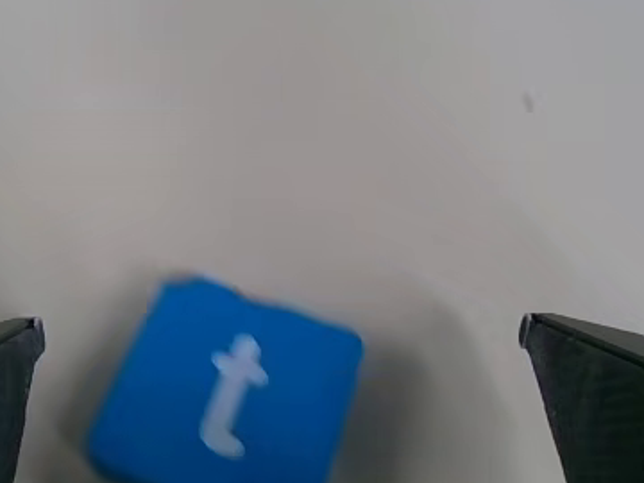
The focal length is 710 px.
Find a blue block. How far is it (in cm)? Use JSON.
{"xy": [222, 410], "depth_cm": 9.8}
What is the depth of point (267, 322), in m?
0.106
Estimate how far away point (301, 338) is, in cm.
10.4
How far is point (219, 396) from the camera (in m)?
0.099
